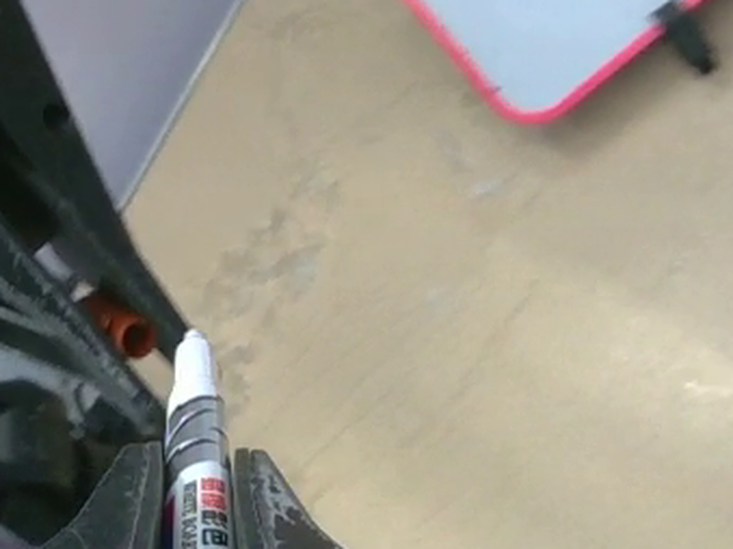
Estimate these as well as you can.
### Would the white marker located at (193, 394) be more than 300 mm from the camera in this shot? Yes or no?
No.

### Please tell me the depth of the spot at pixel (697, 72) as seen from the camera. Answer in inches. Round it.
19 in.

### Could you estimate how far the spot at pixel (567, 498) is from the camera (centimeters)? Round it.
45 cm.

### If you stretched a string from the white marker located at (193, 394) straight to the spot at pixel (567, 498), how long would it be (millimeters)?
331 mm.

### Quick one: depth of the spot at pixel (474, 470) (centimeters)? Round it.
49 cm.

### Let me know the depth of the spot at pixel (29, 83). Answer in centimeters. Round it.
22 cm.

